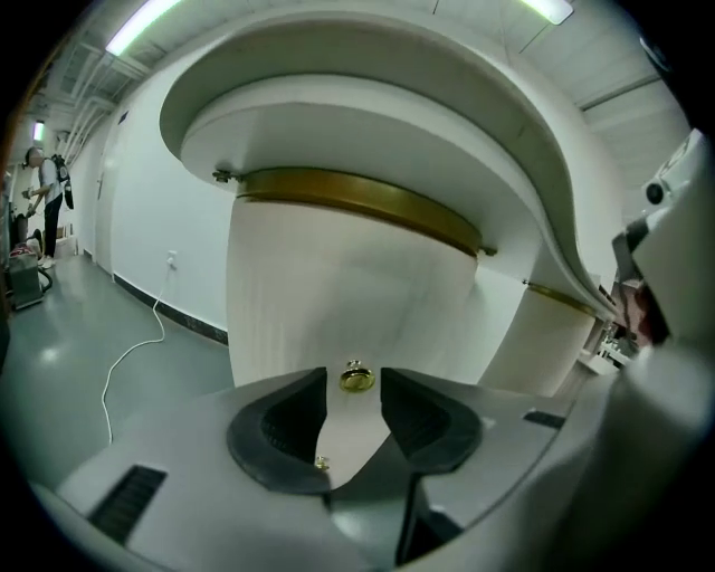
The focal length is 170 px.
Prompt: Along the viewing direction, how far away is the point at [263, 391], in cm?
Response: 6.2

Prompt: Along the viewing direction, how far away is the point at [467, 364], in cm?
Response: 53.8

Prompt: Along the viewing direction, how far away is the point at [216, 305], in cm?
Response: 70.8

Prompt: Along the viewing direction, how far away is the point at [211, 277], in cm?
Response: 64.4

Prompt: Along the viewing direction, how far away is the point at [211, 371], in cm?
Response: 64.6

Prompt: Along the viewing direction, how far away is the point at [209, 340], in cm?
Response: 75.8

